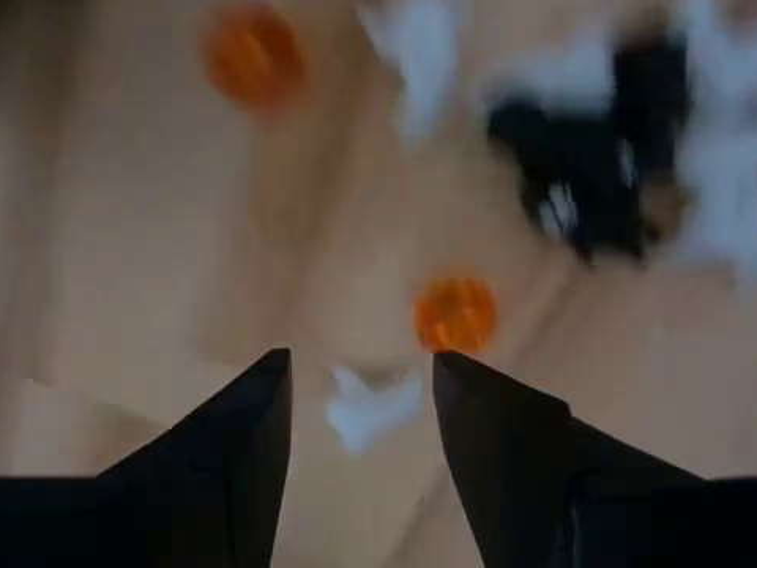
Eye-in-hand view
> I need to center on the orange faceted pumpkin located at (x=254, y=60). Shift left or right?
left
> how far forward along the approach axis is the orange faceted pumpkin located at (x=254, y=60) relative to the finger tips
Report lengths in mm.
35
